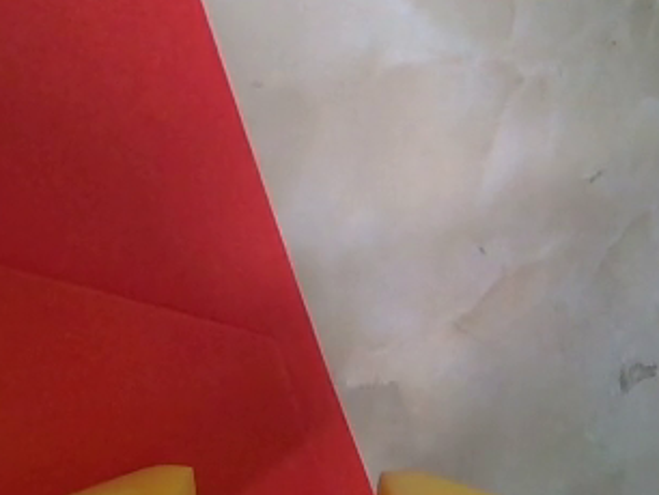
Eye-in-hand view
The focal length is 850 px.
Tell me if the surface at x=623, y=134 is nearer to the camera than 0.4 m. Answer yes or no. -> yes
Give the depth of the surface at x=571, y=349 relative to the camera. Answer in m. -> around 0.150 m
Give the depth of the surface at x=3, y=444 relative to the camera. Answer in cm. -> around 7.9 cm
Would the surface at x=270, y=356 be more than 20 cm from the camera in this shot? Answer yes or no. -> no
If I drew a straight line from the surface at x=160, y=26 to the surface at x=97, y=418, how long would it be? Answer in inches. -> around 1.6 in
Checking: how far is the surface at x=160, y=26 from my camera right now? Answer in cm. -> around 8.2 cm
